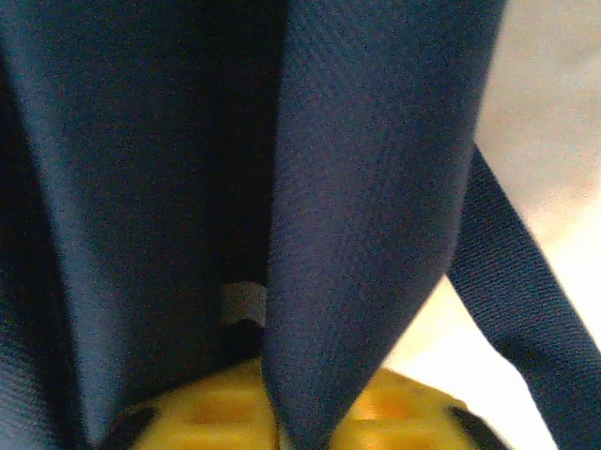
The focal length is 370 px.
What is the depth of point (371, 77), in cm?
5.2
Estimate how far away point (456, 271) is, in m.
0.100
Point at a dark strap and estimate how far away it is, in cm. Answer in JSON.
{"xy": [501, 277], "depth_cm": 9.7}
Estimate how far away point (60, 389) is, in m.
0.073
